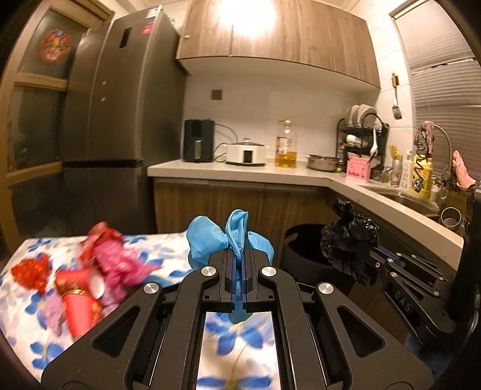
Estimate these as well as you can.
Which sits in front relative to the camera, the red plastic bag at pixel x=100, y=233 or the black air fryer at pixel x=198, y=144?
red plastic bag

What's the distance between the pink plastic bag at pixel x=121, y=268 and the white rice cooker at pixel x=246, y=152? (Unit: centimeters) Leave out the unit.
100.9

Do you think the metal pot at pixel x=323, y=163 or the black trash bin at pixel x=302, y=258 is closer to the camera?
black trash bin

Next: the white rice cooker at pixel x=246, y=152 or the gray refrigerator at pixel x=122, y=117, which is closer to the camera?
gray refrigerator

